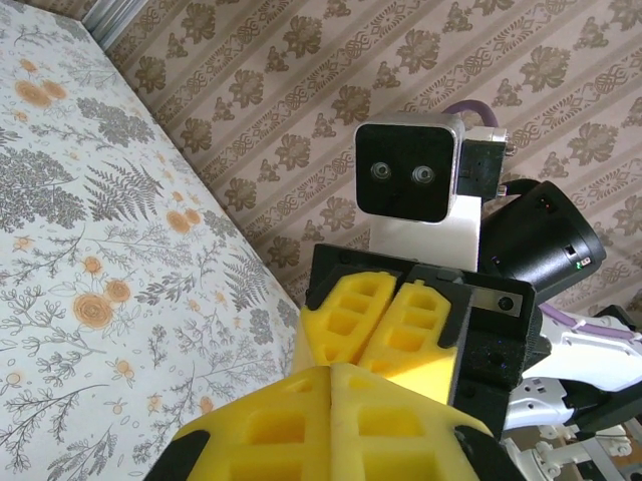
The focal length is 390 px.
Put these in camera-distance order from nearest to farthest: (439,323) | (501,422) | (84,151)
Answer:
(439,323) → (501,422) → (84,151)

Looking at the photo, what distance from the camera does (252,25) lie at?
676mm

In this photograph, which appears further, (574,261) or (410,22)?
(410,22)

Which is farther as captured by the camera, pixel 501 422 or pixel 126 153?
pixel 126 153

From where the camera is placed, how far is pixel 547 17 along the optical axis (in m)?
0.580

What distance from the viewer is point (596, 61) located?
582mm

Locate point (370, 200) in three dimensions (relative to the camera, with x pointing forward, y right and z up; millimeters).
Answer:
(173, 20, 18)

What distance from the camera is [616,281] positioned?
0.659 meters

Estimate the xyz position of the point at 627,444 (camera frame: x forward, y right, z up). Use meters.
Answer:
(0.511, 0.399, -0.268)

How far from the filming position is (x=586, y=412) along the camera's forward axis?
40.6 cm

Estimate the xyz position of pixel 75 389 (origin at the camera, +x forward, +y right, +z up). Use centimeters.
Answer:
(34.2, -22.0, -13.1)

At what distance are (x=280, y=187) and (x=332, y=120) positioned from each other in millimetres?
158

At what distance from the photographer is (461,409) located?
0.530 feet

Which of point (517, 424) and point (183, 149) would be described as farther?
point (183, 149)

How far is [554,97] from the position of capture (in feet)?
1.989

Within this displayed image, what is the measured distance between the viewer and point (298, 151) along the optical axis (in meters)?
0.717

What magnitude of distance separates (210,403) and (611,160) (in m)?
0.686

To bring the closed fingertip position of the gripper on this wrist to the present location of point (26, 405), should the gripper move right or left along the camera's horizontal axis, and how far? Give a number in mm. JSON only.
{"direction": "left", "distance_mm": 238}

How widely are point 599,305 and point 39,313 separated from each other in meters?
0.808

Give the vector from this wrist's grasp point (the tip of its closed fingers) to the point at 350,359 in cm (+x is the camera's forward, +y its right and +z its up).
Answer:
(2.0, 0.6, 0.0)

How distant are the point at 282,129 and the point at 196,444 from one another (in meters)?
0.696

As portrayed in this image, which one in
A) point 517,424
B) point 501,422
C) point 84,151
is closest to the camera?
point 501,422

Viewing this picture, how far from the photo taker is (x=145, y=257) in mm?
497

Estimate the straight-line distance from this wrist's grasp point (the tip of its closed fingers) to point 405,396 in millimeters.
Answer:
25

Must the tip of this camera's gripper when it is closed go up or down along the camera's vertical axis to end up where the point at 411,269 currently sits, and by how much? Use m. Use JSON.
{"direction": "up", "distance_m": 0.022}

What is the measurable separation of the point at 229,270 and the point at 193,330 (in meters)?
0.151

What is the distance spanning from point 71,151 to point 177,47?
1.095 feet
